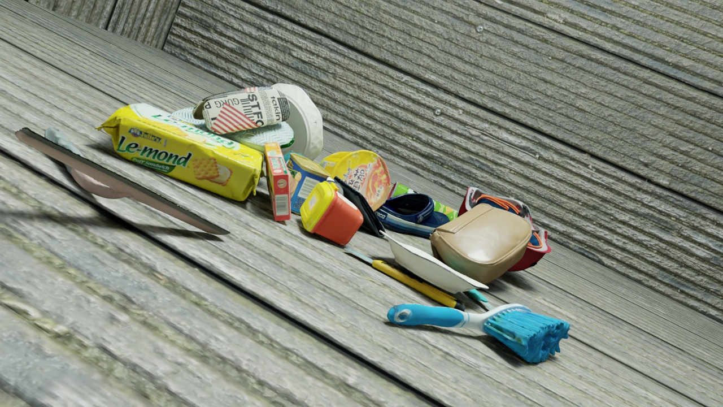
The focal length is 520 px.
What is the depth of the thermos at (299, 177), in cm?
105.1
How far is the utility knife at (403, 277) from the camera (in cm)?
78.0
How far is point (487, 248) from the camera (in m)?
0.979
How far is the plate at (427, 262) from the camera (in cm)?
82.8
